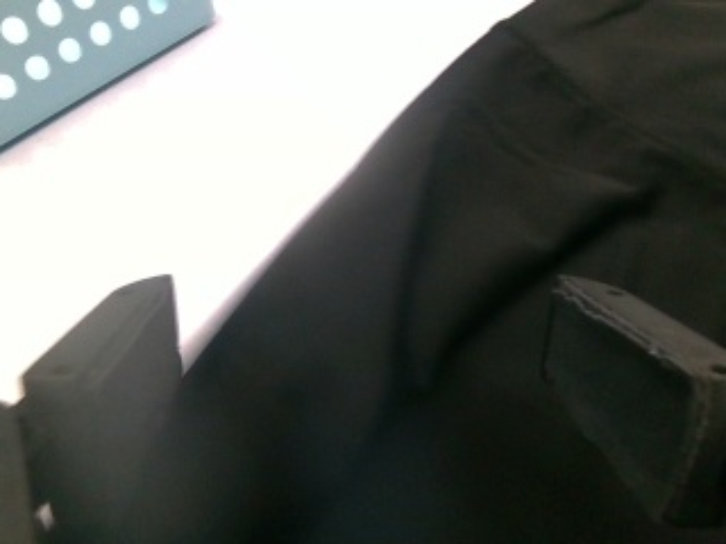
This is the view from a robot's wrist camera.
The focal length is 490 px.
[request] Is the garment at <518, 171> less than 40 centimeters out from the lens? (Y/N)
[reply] Y
